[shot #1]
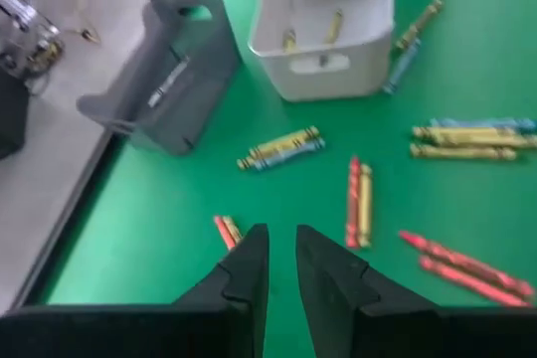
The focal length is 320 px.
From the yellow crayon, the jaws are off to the left as seen in the photo.
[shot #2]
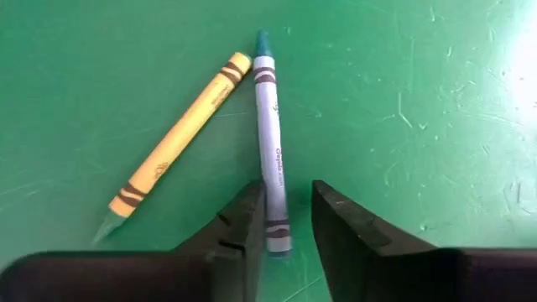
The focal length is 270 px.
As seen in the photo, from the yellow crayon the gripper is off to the right.
